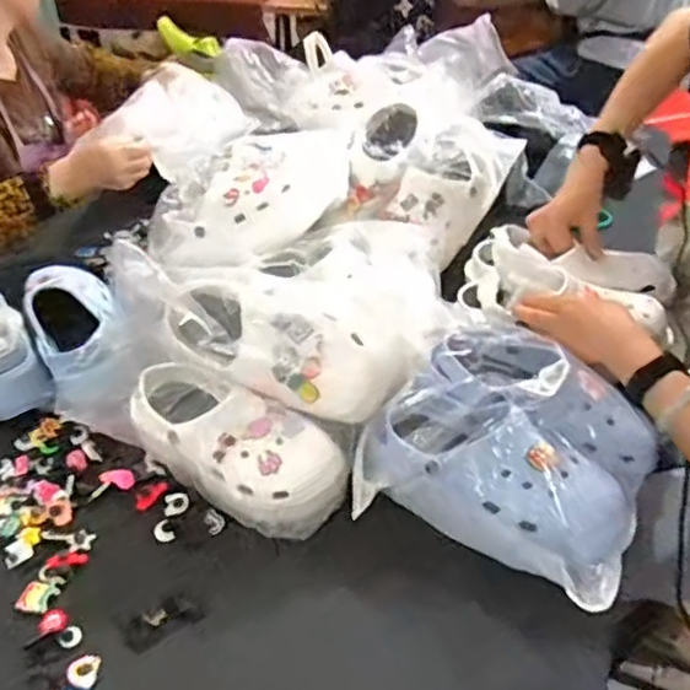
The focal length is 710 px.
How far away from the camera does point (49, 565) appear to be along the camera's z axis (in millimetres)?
709

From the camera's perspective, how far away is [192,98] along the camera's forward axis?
4.091ft

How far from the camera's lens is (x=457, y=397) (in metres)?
0.75

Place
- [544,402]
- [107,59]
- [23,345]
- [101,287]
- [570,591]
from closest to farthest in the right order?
[570,591] < [544,402] < [23,345] < [101,287] < [107,59]

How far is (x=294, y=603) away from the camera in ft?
2.23

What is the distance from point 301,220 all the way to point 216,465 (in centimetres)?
36.5

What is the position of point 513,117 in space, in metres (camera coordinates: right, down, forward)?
(0.272, -0.366, 1.142)

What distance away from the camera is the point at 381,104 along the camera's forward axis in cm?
109.5

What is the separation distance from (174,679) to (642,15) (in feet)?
6.35

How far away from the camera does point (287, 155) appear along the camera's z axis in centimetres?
94.2

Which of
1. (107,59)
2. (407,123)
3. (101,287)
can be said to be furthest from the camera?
(107,59)

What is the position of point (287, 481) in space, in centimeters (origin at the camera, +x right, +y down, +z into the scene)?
(-5.7, 13.7, 70.8)

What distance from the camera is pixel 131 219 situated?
45.55 inches

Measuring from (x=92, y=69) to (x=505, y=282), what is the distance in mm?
987

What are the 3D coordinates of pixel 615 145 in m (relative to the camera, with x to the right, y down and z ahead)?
(0.356, -0.262, 0.934)

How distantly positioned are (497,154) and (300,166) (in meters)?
0.33

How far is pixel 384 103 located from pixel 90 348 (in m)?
0.59

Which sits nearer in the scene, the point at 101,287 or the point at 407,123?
the point at 101,287

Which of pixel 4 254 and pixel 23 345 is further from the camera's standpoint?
pixel 4 254

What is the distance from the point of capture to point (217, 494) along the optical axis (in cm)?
72.4

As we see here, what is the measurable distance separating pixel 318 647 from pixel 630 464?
353 millimetres

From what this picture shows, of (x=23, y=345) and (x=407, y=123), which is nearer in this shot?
(x=23, y=345)

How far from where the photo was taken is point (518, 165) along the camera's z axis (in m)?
1.10
